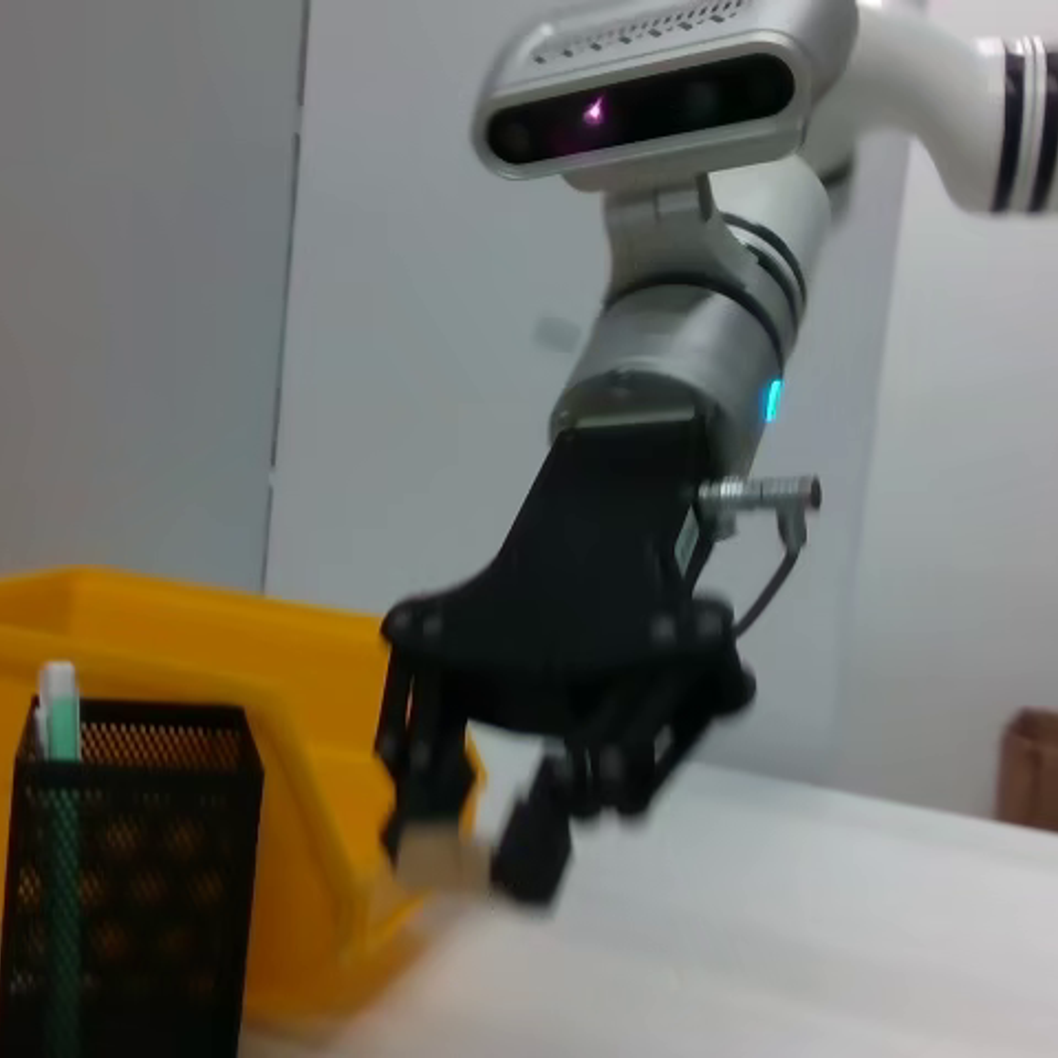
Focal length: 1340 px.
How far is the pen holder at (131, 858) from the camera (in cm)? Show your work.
Actual span ≈ 7.0 cm
Edges: (8, 873), (252, 892)
Span in pixels = sqrt((252 - 8)^2 + (892 - 873)^2) = 245 px
Depth = focal length * actual span / span in pixels = 1340 * 7.0 / 245 = 38.3 cm
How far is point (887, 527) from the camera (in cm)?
258.6
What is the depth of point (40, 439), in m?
0.711
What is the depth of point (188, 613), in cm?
60.6
